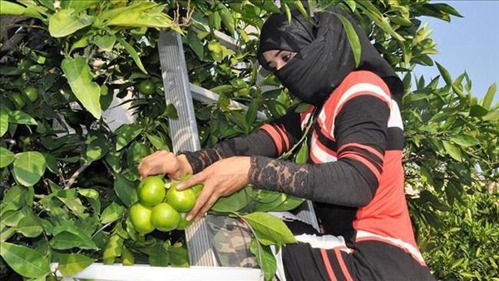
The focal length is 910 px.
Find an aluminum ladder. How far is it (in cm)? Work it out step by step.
Pixel: (189, 130)
Edges: (171, 30), (217, 264)
Apparent span = √((217 − 171)² + (264 − 30)²) = 238 px
Physical span ≈ 57.0 cm
Depth = focal length × physical span / apparent span = 910 × 57.0 / 238 = 217.9 cm
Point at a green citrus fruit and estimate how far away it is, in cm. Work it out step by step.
Pixel: (141, 218)
Edges: (135, 203), (147, 232)
Apparent span = √((147 − 135)² + (232 − 203)²) = 31 px
Physical span ≈ 6.3 cm
Depth = focal length × physical span / apparent span = 910 × 6.3 / 31 = 184.9 cm
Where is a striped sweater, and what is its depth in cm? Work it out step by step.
Pixel: (337, 162)
Edges: (187, 154), (403, 188)
Apparent span = √((403 − 187)² + (188 − 154)²) = 219 px
Physical span ≈ 49.4 cm
Depth = focal length × physical span / apparent span = 910 × 49.4 / 219 = 205.3 cm
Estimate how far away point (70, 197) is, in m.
1.840
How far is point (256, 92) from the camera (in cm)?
255.9
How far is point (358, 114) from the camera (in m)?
1.988
